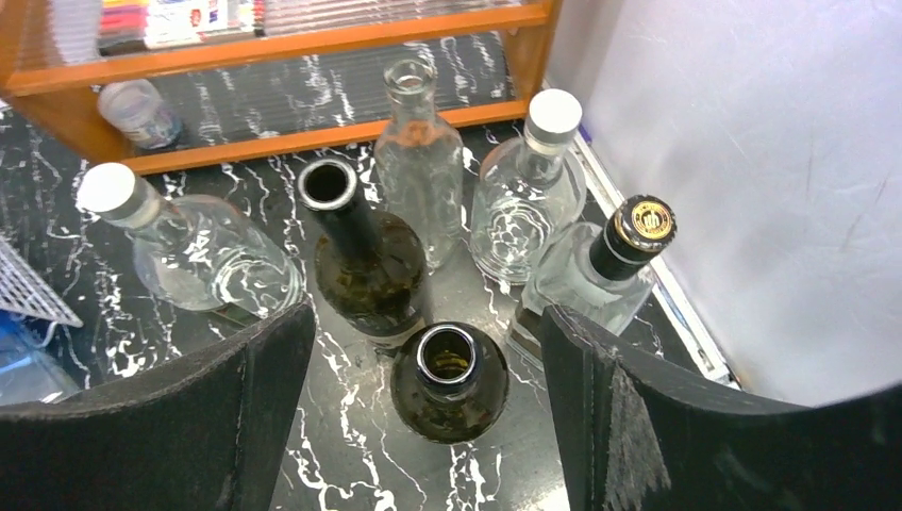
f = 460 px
the dark bottle located at <370, 258> forward offset from the fingertips along the approach axis: 8.9 cm.
lateral correction for the dark bottle located at <370, 258>: Left.
